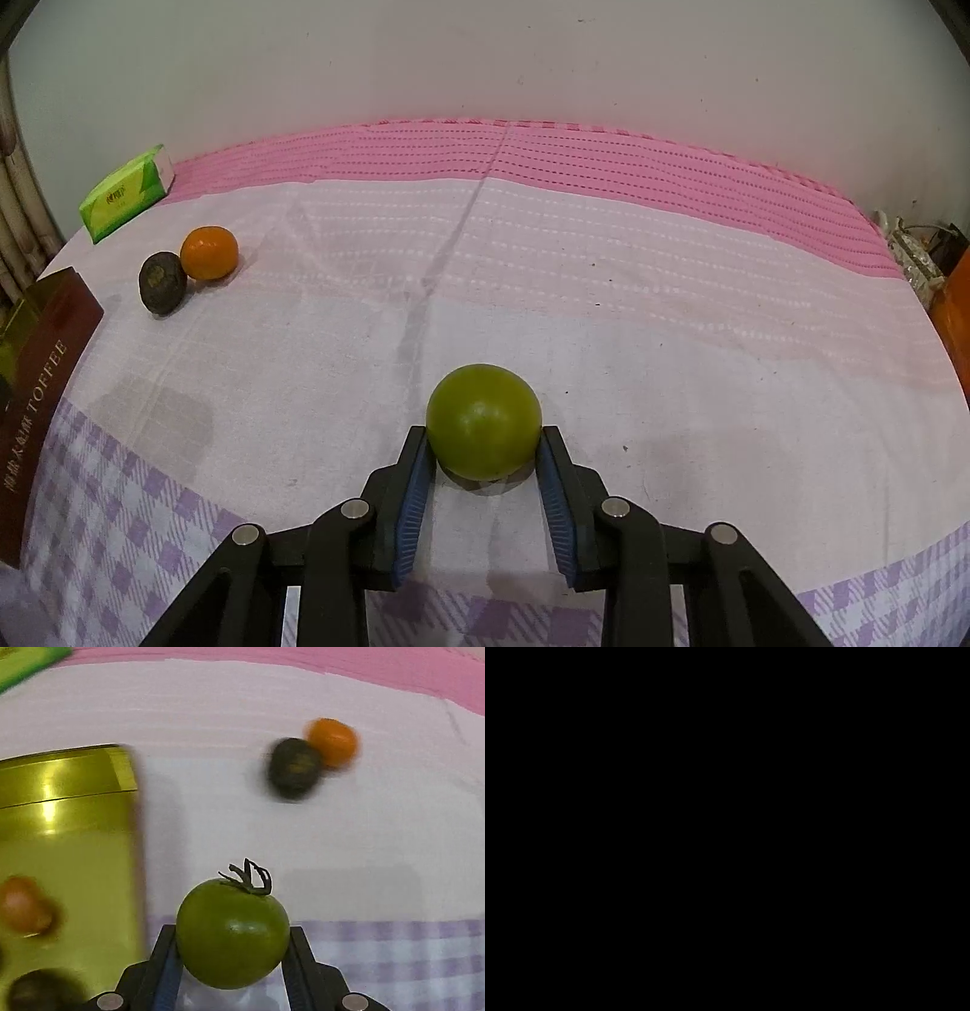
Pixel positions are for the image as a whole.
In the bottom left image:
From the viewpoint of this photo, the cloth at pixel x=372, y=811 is 23.7 centimetres away.
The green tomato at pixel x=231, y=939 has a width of 3.6 centimetres.
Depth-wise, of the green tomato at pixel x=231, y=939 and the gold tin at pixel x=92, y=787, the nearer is the green tomato.
